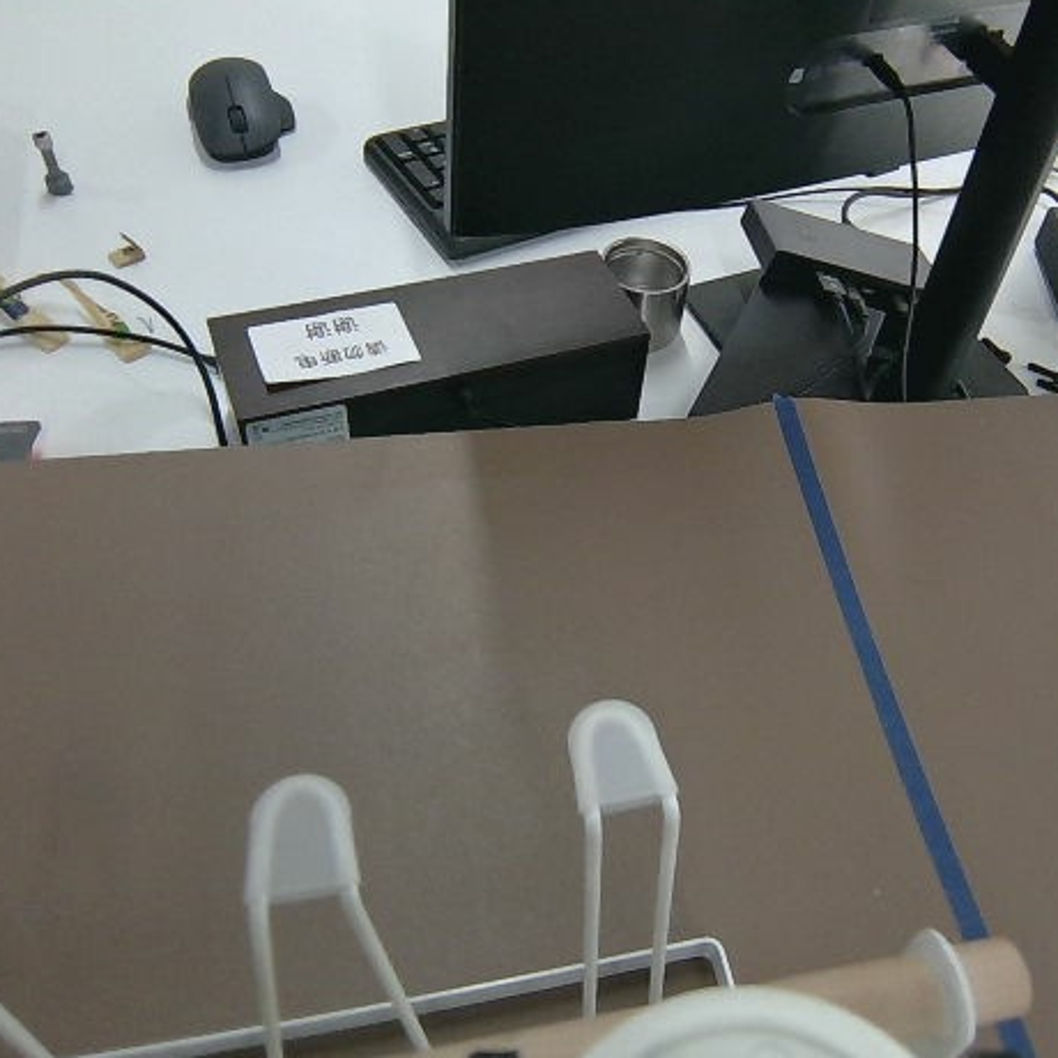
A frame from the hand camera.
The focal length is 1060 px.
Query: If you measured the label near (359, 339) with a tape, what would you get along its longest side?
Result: 8.0 centimetres
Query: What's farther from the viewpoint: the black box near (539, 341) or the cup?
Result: the cup
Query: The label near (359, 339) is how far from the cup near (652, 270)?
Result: 19.9 centimetres
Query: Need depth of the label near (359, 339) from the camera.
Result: 57.0 centimetres
